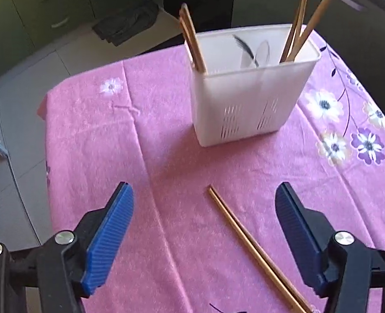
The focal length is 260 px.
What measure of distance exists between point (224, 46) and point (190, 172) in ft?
0.577

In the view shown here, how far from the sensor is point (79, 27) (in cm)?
156.6

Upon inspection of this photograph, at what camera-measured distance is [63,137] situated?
1.276ft

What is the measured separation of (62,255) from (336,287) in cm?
8.8

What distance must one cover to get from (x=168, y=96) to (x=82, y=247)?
1.185 feet

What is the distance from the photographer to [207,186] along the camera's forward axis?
0.351 m

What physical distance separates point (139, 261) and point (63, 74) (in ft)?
4.867

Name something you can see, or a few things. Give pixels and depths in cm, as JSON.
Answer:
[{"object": "white utensil caddy", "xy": [251, 95], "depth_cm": 27.6}, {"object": "pink tablecloth", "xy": [140, 141], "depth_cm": 38.3}]

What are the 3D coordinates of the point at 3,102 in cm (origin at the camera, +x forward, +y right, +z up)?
(134.1, -125.2, 30.6)

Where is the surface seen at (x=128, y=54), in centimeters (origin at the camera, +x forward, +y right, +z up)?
(147.9, -40.3, 62.4)

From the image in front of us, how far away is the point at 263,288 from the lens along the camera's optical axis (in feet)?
0.949

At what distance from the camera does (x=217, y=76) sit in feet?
0.765

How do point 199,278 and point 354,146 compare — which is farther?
point 354,146

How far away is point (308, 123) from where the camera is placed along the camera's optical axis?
0.390 meters

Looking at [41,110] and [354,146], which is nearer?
[354,146]

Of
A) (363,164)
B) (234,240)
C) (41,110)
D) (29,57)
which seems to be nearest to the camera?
(234,240)

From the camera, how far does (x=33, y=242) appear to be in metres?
0.983

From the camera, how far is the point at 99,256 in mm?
85
